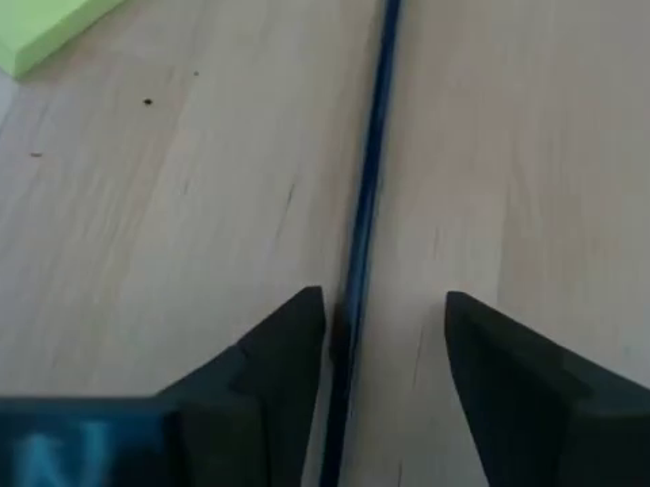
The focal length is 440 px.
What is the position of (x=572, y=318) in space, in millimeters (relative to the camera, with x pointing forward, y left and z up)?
(106, -61, -19)

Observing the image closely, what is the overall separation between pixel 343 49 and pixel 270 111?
0.098 feet

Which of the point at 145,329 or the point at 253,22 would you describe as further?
the point at 253,22

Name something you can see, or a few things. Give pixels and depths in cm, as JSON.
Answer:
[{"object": "wooden table", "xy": [584, 203], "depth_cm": 11.5}, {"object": "thin dark pencil", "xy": [366, 230], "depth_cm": 11.1}]

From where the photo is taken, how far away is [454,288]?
4.22 inches

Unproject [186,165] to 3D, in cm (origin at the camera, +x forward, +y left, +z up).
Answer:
(11.5, 3.6, 2.0)

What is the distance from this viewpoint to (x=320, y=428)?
3.83 inches

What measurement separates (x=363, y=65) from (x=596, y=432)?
0.107 metres

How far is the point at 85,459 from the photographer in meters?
0.035

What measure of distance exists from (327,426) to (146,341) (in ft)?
0.149

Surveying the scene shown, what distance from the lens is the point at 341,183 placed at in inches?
4.52

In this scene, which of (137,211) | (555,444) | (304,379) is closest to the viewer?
(555,444)

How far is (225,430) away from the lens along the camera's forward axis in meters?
0.048

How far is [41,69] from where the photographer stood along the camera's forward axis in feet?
0.404

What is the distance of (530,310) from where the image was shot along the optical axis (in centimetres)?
10.6

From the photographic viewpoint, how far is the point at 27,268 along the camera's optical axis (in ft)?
0.350

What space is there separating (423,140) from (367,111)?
0.057ft

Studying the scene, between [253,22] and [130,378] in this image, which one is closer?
[130,378]
